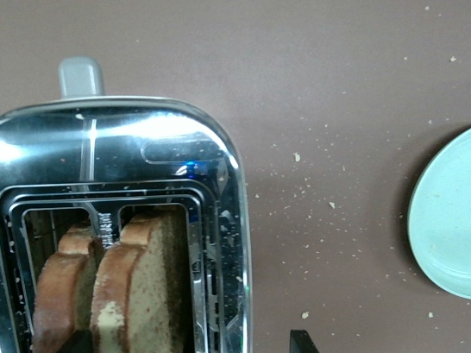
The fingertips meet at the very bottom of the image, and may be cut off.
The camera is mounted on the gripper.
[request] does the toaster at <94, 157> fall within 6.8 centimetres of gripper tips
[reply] no
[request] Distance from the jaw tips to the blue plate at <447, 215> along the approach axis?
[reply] 20.4 centimetres
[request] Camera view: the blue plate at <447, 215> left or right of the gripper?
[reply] right
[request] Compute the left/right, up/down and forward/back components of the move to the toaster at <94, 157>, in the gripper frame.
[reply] left 4.9 centimetres, up 8.8 centimetres and forward 1.1 centimetres
